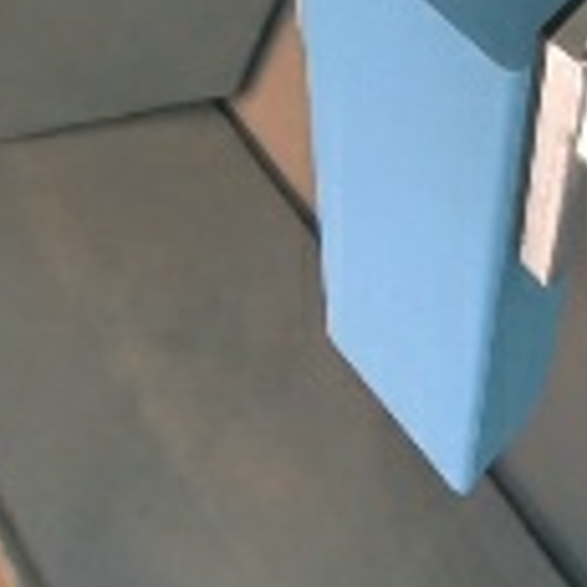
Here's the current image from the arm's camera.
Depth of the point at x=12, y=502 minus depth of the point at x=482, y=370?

Roughly 293 mm farther from the camera.

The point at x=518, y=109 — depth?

The depth is 108 mm.

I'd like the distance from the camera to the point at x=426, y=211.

The point at x=426, y=211 sits about 137 mm away.

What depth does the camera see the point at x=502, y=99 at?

Depth: 107 mm.

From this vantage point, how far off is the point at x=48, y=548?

Its depth is about 433 mm.

